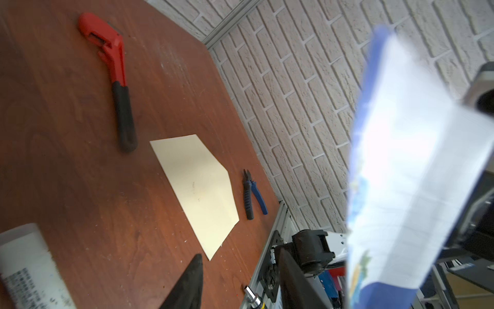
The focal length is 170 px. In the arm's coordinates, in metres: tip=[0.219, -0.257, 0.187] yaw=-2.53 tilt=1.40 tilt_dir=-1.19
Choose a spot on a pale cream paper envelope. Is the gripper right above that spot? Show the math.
Pale cream paper envelope: pixel (198, 177)
Spot straight below the gripper: (93, 307)
Offset right in the picture ≈ 0.082 m
Offset up in the picture ≈ 0.213 m
Picture right, in the arm's axes = (cos(yaw), sin(yaw)) = (cos(-2.53), sin(-2.53)) = (-0.819, -0.574)
Picture up, in the arm's axes = (-sin(yaw), cos(yaw)) = (0.574, -0.819)
Move = offset right × picture right + offset up × picture up = 0.082 × (-0.819, -0.574) + 0.213 × (0.574, -0.819) = (0.055, -0.222) m
New position = tip + move = (0.219, -0.257) + (0.055, -0.222) = (0.274, -0.479) m
Length of the move = √(0.055² + (-0.222)²) = 0.229 m
Lined up (within 0.02 m)? 0.229 ≥ 0.02, so no
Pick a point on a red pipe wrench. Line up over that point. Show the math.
Red pipe wrench: pixel (96, 30)
Spot straight below the gripper: (93, 307)
Offset right in the picture ≈ -0.181 m
Offset up in the picture ≈ 0.299 m
Picture right, in the arm's axes = (cos(yaw), sin(yaw)) = (cos(-2.53), sin(-2.53)) = (-0.819, -0.574)
Picture up, in the arm's axes = (-sin(yaw), cos(yaw)) = (0.574, -0.819)
Move = offset right × picture right + offset up × picture up = -0.181 × (-0.819, -0.574) + 0.299 × (0.574, -0.819) = (0.320, -0.141) m
New position = tip + move = (0.219, -0.257) + (0.320, -0.141) = (0.539, -0.398) m
Length of the move = √(0.320² + (-0.141)²) = 0.350 m
Lined up before the move (within 0.02 m)? 0.350 ≥ 0.02, so no
